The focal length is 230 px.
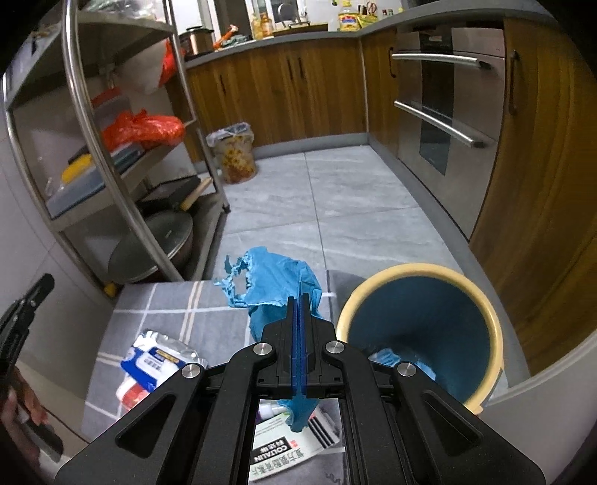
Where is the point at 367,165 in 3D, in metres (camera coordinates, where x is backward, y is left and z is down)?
(-1.191, -0.383, -0.451)

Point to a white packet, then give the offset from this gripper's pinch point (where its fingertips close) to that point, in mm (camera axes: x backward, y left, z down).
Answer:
(161, 360), offset (-157, 222, 146)

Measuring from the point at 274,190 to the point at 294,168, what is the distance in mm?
246

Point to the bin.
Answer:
(492,324)

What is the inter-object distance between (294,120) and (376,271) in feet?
3.555

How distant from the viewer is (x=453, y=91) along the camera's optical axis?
1.388 feet

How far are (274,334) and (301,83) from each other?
1426 millimetres

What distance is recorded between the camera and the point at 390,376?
0.223 feet

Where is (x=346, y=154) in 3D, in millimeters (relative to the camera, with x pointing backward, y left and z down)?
(-1344, -294, -579)

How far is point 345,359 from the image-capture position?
7.1 cm

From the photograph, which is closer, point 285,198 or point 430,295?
point 430,295

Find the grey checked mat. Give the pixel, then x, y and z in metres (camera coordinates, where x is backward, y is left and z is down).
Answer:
[161, 305], at (-0.407, 0.289, 0.124)

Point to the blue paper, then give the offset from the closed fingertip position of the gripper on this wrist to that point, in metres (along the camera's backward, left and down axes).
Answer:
[272, 287], offset (-0.004, 0.017, -0.012)

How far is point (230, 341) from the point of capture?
1.115 feet

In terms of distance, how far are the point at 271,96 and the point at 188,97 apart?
2.132 ft

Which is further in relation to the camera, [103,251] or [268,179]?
[268,179]

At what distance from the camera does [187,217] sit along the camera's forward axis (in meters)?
0.657

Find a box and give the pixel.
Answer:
(283, 451)

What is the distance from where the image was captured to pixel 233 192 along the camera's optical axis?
1187 mm

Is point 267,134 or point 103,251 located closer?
point 103,251

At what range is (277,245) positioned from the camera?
83.5 cm

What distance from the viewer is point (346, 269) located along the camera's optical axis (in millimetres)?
708
